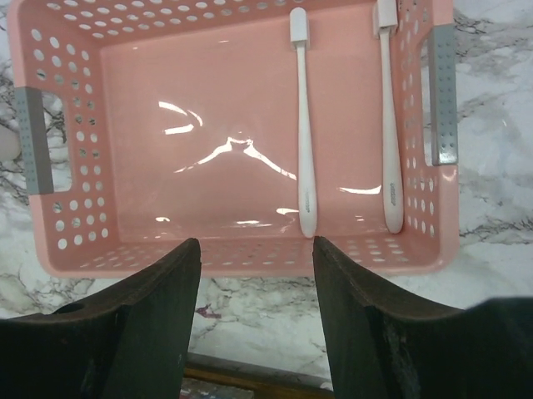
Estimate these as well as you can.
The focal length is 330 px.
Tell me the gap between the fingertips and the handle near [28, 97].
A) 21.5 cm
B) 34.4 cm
A
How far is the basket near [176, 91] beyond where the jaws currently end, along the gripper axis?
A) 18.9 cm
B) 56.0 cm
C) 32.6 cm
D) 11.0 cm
A
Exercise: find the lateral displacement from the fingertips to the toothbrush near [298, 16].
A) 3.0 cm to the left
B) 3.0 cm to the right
B
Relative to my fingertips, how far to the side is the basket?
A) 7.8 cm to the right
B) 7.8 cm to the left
B
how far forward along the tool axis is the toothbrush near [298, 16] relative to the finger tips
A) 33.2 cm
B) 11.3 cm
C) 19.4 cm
C
